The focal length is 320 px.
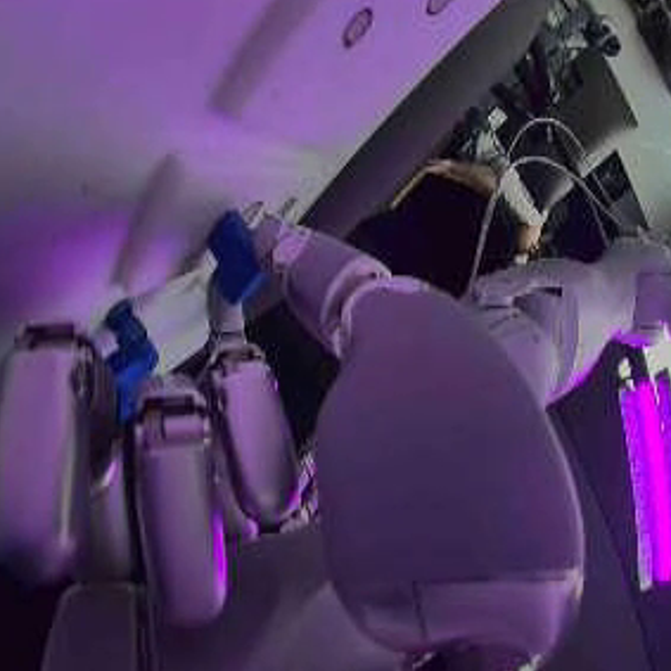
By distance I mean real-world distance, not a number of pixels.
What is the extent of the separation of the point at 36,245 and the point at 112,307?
0.187 feet

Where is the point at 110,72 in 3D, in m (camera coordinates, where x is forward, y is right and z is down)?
(0.046, -0.044, -0.043)

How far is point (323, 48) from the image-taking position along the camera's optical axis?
0.08m

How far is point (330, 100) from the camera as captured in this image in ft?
0.37

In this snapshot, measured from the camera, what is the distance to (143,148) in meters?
0.07

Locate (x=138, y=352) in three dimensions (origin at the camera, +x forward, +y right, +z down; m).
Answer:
(0.121, -0.084, 0.005)

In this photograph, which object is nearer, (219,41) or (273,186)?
(219,41)

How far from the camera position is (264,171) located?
0.412ft

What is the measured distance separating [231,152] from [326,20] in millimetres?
46

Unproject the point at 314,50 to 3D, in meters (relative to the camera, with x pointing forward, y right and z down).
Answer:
(0.081, -0.005, -0.067)

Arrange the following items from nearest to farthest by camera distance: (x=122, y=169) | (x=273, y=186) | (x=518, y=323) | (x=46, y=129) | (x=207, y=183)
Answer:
(x=46, y=129), (x=122, y=169), (x=207, y=183), (x=273, y=186), (x=518, y=323)

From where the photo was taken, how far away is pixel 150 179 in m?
0.08

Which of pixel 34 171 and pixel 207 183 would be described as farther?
pixel 207 183

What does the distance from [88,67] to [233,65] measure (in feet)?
0.12

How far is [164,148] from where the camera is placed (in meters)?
0.07

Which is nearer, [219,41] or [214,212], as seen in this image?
[219,41]

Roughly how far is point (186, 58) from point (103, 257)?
0.193 ft

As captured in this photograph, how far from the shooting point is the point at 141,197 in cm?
8.1

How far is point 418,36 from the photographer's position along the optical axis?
0.376 feet

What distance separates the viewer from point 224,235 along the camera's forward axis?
12.3cm

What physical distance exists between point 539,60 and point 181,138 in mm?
684

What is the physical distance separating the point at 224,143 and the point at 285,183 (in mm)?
62

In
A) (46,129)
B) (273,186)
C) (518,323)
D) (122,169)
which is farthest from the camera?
(518,323)
